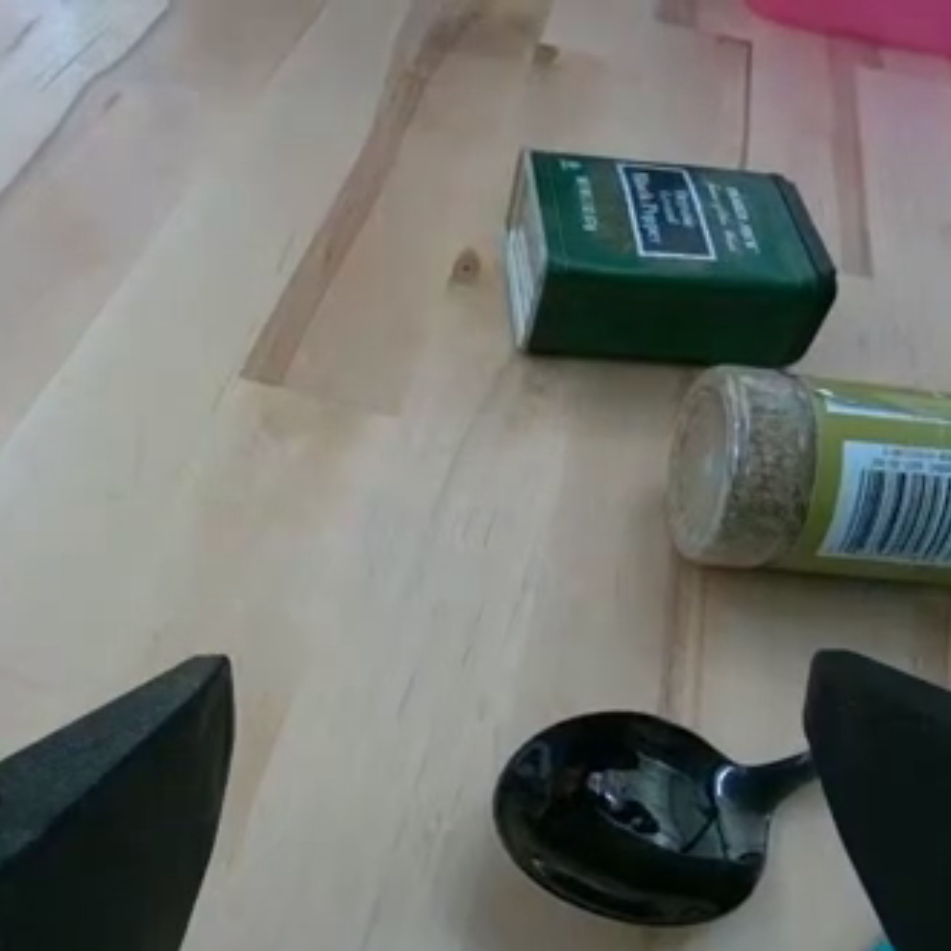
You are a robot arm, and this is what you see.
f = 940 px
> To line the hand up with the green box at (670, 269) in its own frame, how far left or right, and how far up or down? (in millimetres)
Right: 49 millimetres, up: 36 millimetres.
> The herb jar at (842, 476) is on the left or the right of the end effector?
Right.
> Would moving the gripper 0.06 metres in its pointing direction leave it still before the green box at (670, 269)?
Yes.
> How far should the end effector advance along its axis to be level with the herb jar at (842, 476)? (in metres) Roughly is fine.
0.09 metres.
